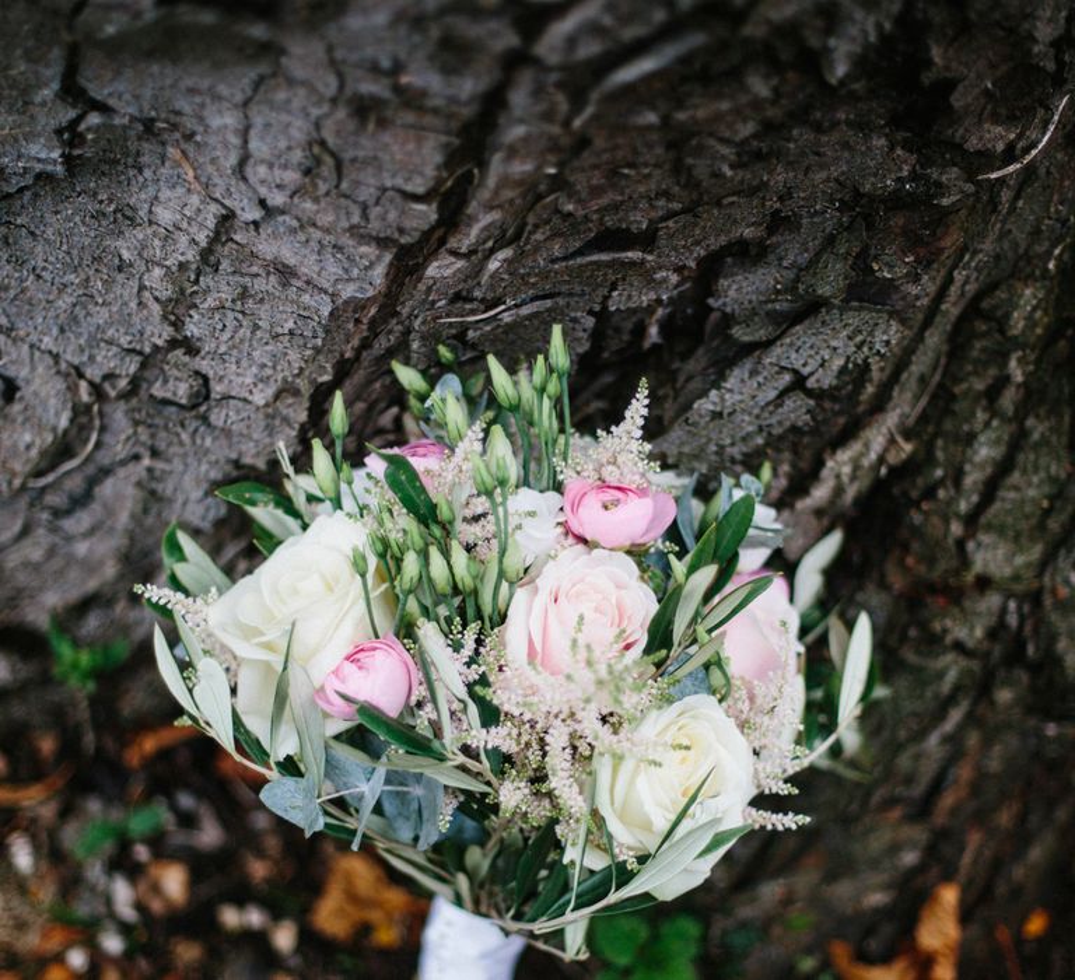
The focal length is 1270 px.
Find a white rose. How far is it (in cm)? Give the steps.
Location: (312, 612)
Endpoints: (242, 718), (352, 522)
Span in the image = √((352 − 242)² + (718 − 522)²) = 225 px
True span ≈ 8.3 cm
Depth = focal length × true span / span in the image = 1270 × 8.3 / 225 = 46.8 cm
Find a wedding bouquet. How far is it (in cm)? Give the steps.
Location: (514, 657)
Endpoints: (139, 590), (855, 735)
Span in the image = √((855 − 139)² + (735 − 590)²) = 731 px
True span ≈ 27.4 cm
Depth = focal length × true span / span in the image = 1270 × 27.4 / 731 = 47.6 cm
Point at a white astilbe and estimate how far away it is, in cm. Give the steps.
Location: (561, 731)
Endpoints: (504, 812), (615, 658)
Span in the image = √((615 − 504)² + (812 − 658)²) = 190 px
True span ≈ 6.8 cm
Depth = focal length × true span / span in the image = 1270 × 6.8 / 190 = 45.5 cm
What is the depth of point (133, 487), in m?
0.651
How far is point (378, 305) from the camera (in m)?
0.534
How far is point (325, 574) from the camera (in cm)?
47.2
